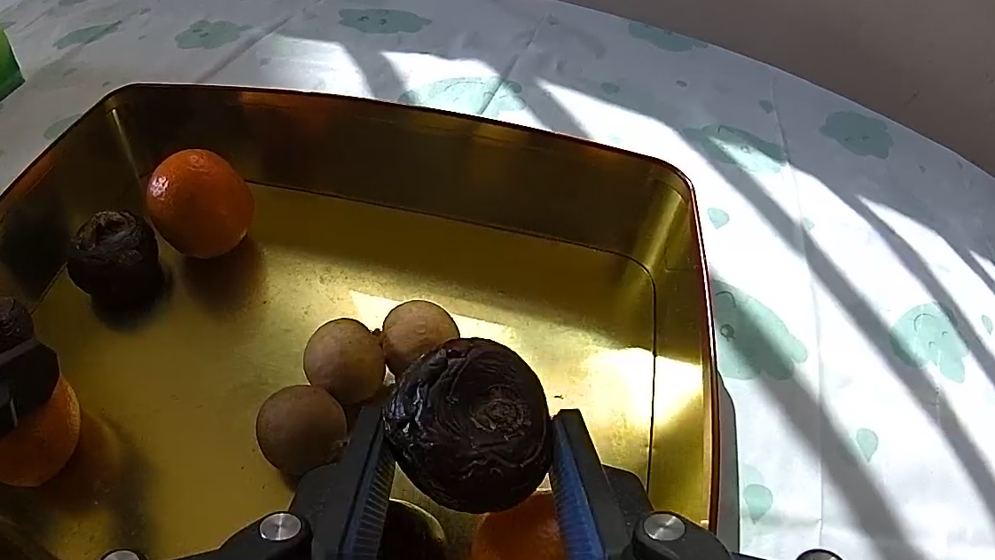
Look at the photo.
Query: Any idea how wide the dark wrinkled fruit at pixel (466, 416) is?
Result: about 1.3 inches
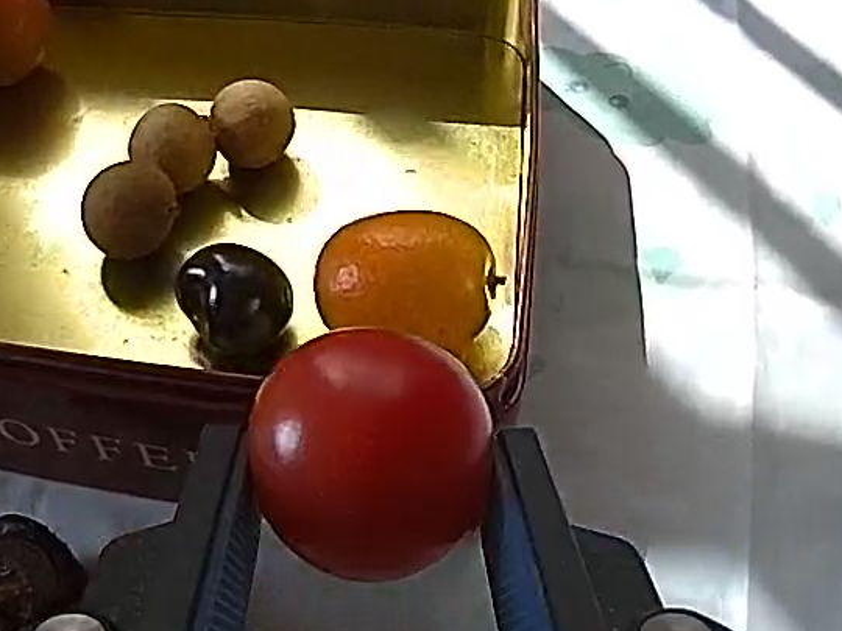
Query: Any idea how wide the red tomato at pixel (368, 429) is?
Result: about 1.1 inches
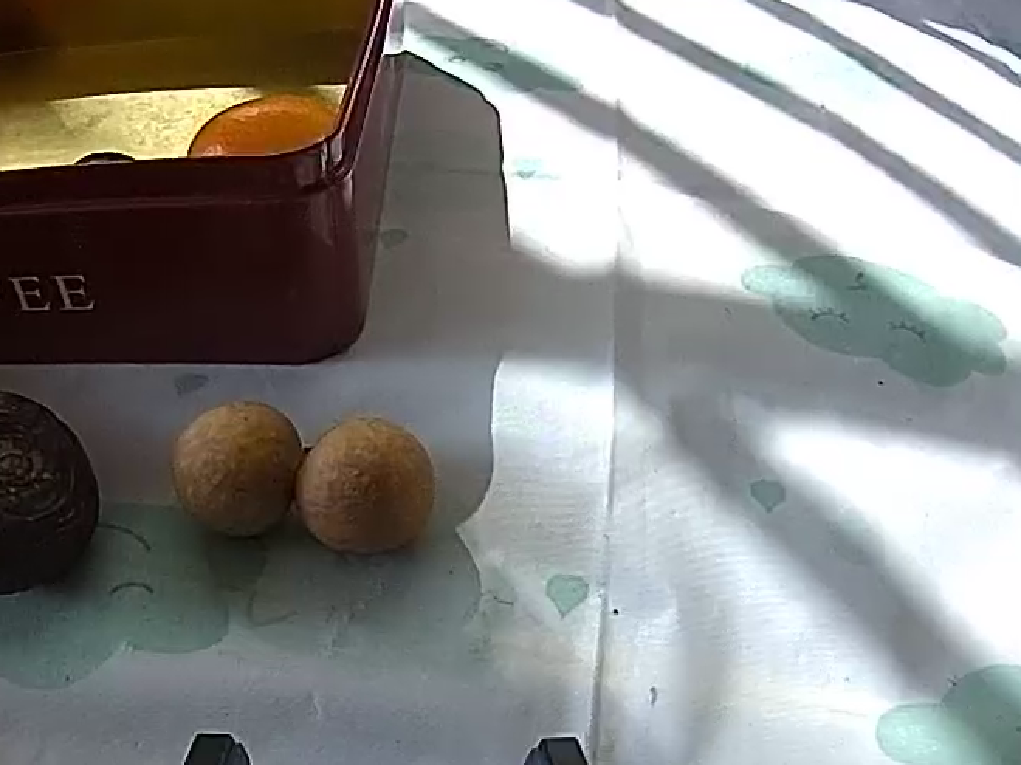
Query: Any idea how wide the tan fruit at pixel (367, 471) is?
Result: about 0.9 inches
